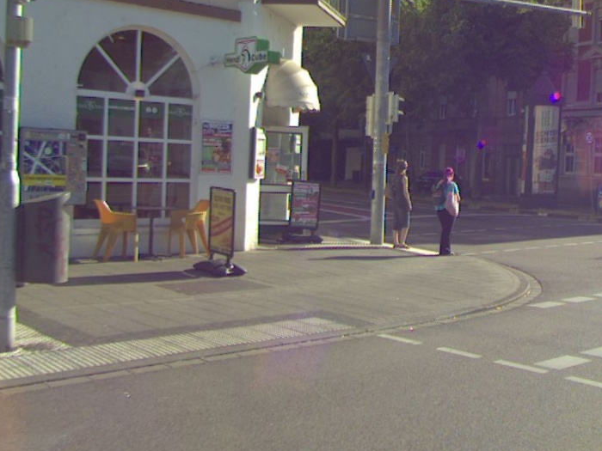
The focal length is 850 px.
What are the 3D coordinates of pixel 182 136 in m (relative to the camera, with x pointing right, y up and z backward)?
(-1.88, 1.40, -14.06)

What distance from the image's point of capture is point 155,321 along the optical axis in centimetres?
796

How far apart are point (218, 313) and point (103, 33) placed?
855 cm

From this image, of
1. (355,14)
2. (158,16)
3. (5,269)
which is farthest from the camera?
(355,14)

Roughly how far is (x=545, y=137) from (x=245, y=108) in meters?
21.1

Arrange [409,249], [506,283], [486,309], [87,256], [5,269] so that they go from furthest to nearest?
[409,249]
[87,256]
[506,283]
[486,309]
[5,269]

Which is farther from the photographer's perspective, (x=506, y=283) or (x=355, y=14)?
(x=355, y=14)

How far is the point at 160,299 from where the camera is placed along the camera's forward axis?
30.7ft

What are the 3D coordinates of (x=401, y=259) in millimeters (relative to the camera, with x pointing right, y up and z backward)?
(1608, -525, -13478)

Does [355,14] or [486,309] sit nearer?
[486,309]

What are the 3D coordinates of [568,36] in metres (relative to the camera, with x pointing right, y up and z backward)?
(12.77, 8.68, -39.22)

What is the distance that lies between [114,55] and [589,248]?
9.61 metres

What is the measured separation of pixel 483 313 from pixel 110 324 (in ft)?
12.1

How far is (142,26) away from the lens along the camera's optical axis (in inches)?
528

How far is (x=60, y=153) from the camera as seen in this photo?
12.3m

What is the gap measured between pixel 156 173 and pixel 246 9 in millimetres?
3052

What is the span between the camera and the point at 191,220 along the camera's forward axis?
13437mm

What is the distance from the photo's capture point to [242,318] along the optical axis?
828cm

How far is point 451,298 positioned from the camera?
9699mm

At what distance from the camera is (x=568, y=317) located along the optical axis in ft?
28.1

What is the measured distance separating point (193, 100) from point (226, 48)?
1.01 m

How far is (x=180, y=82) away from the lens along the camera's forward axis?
14673 mm

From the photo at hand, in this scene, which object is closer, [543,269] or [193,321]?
[193,321]
